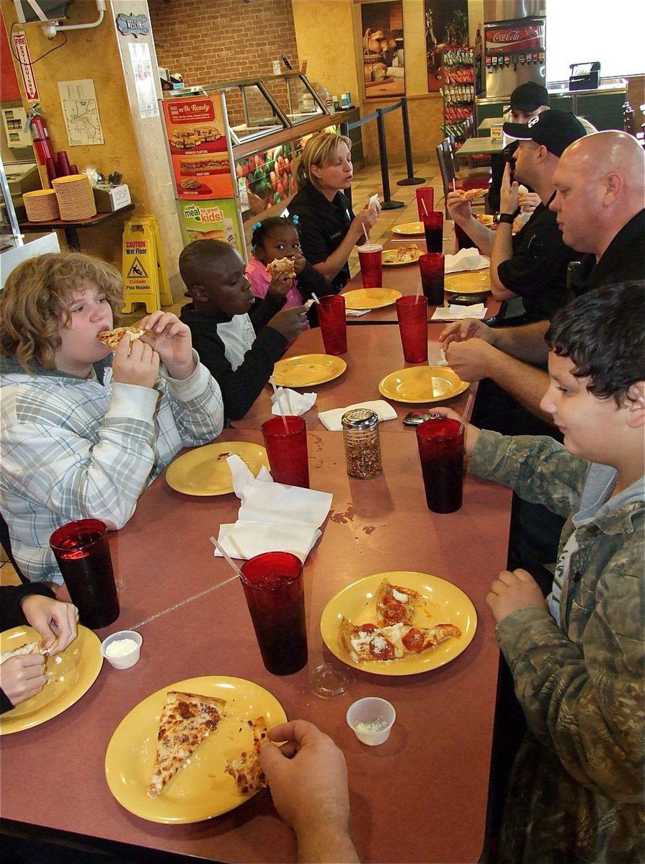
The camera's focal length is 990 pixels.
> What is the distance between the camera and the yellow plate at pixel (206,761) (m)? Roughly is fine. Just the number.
1.2
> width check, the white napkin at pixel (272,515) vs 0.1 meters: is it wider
yes
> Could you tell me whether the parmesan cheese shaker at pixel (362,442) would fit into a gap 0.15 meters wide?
yes
